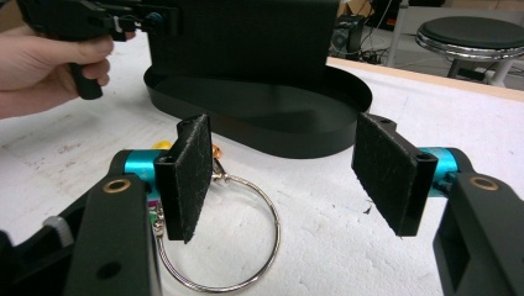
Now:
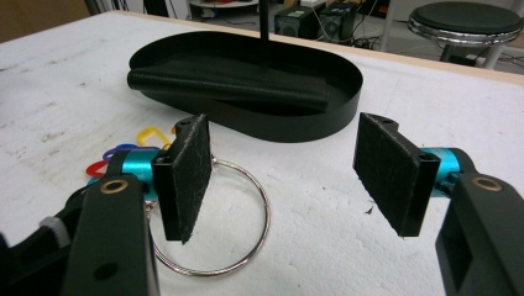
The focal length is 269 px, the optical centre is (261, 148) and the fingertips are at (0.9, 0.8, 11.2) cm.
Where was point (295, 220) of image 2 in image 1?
[306, 237]
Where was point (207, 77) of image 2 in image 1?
[219, 92]
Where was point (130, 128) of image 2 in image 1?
[143, 142]
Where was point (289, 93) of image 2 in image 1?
[299, 110]
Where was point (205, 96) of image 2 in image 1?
[217, 112]
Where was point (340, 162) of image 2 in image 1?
[350, 179]
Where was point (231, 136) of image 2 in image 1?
[242, 151]
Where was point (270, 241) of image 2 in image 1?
[280, 259]
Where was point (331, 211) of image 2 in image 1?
[341, 229]
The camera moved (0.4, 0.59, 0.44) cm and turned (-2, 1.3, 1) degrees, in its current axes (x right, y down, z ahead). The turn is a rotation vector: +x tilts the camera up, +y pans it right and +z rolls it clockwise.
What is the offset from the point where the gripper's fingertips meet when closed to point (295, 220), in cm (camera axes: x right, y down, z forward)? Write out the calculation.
In image 1: (306, 237)
Lens distortion: small
With the camera's turn undone = (306, 237) rotated by (2, -1.3, -1) degrees = (301, 226)
Shift in x = 301 - 295 = 6 px, too small to triangulate
Depth by eye ≈ 18.6 cm
Right of the camera = (x - centre x) × depth / focal length = (295 - 261) × 18.6 / 269 = 2.4 cm
Down from the camera = (y - centre y) × depth / focal length = (220 - 148) × 18.6 / 269 = 5.0 cm
From the fingertips = (right, down, depth) - fingertips = (2.4, 5.0, 18.6) - (0.9, 0.8, 11.2) = (1.5, 4.2, 7.4) cm
Between the fingers? no
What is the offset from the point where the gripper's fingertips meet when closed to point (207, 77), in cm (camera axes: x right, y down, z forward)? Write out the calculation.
In image 1: (219, 92)
Lens distortion: small
With the camera's turn undone = (219, 92) rotated by (2, -1.3, -1) degrees = (211, 83)
Shift in y = 83 - 77 = 6 px, too small to triangulate
Depth by eye ≈ 24.1 cm
Right of the camera = (x - centre x) × depth / focal length = (207 - 261) × 24.1 / 269 = -4.8 cm
Down from the camera = (y - centre y) × depth / focal length = (77 - 148) × 24.1 / 269 = -6.4 cm
From the fingertips = (right, down, depth) - fingertips = (-4.8, -6.4, 24.1) - (0.9, 0.8, 11.2) = (-5.7, -7.2, 12.9) cm
Between the fingers? no
